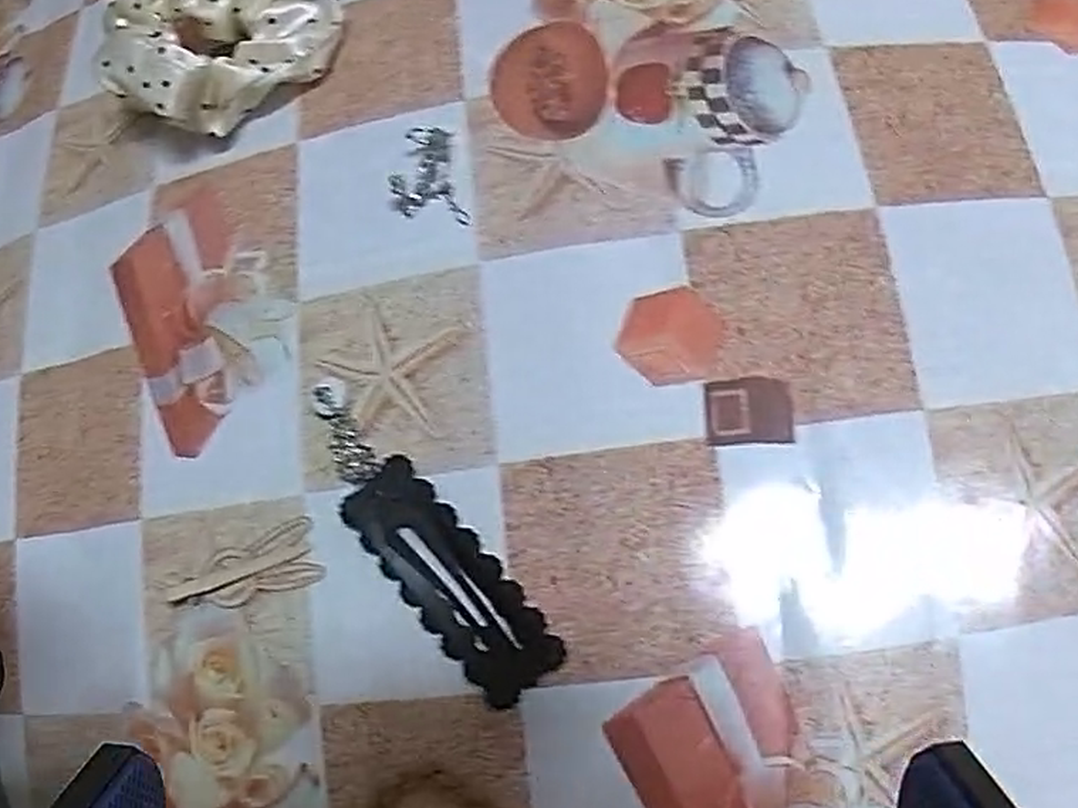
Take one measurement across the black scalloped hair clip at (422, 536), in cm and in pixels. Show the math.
Real span ≈ 2.8 cm
Opposite edges: (381, 569), (454, 512)
Apparent span = √((454 - 381)² + (569 - 512)²) = 93 px
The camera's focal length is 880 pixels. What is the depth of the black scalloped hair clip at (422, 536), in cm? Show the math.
Distance from the camera = focal length × real span / apparent span = 880 × 2.8 / 93 = 26.5 cm
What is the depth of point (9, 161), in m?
0.332
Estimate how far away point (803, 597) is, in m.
0.240
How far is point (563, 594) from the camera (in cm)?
25.3
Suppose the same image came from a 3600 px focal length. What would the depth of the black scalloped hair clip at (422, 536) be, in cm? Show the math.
Distance from the camera = focal length × real span / apparent span = 3600 × 2.8 / 93 = 108.4 cm
